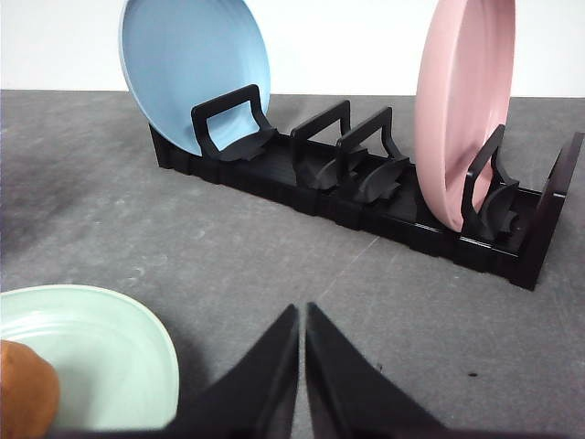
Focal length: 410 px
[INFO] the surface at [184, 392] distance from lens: 0.24 meters
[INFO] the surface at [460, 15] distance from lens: 0.24 meters
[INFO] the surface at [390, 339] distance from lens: 0.26 meters
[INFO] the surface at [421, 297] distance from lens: 0.29 meters
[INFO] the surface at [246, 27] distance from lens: 0.50 meters
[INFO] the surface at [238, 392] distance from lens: 0.08 meters
